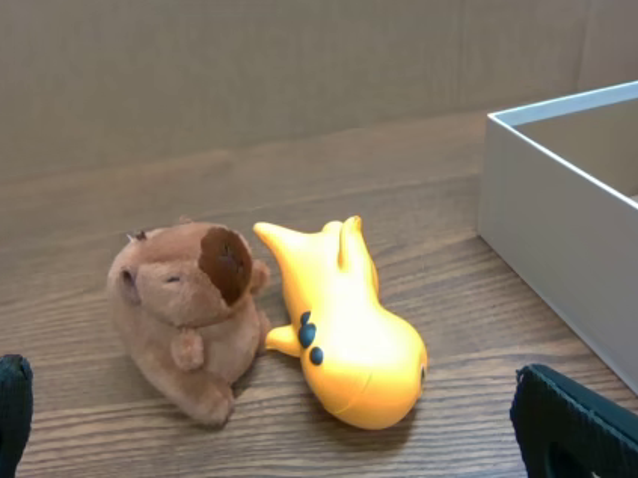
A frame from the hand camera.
Operator: Scanning the image column by column from left to right, which do you reach first, the yellow toy or the brown plush animal?
A: the brown plush animal B: the yellow toy
Robot: A
Operator: Keeping the brown plush animal visible while masking the yellow toy, from which side of the image should a card slide in: right or left?
A: left B: right
Robot: B
